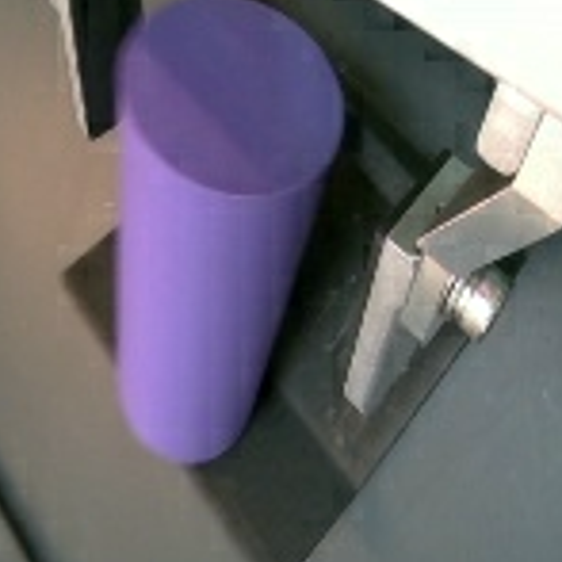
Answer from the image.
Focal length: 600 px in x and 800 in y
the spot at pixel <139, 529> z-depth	25.8cm
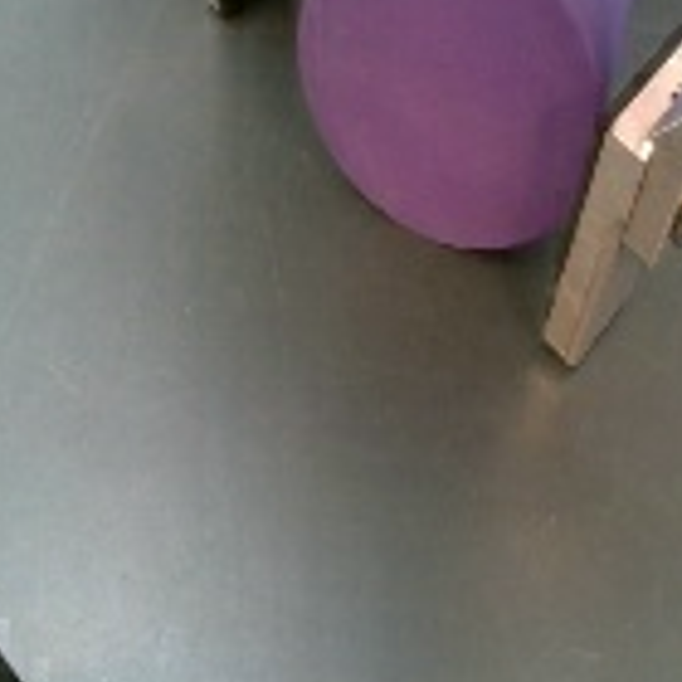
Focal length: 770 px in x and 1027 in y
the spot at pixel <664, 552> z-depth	11.6cm
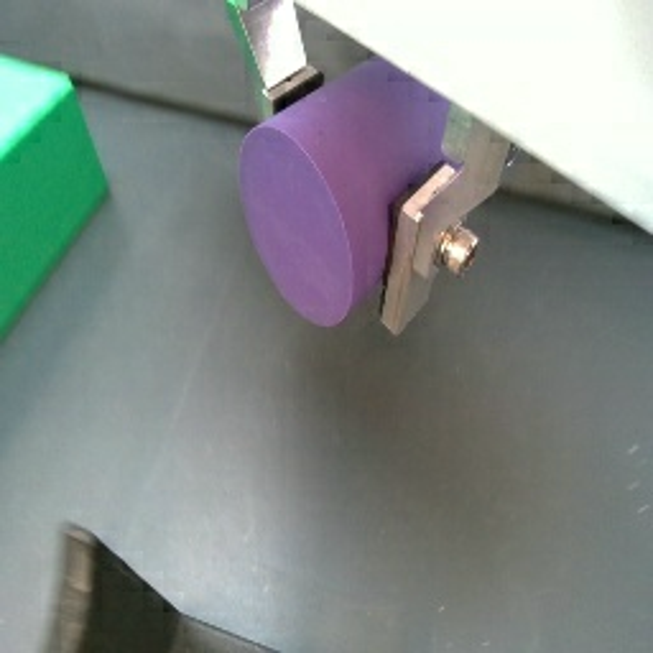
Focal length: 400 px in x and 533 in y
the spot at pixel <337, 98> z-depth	12.1cm
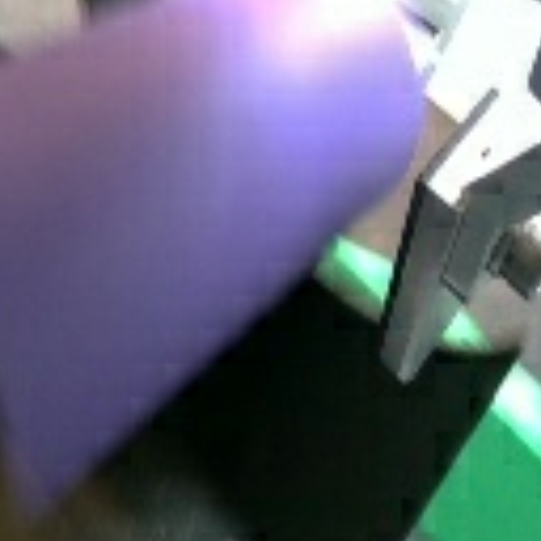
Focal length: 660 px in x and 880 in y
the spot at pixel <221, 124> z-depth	9.9cm
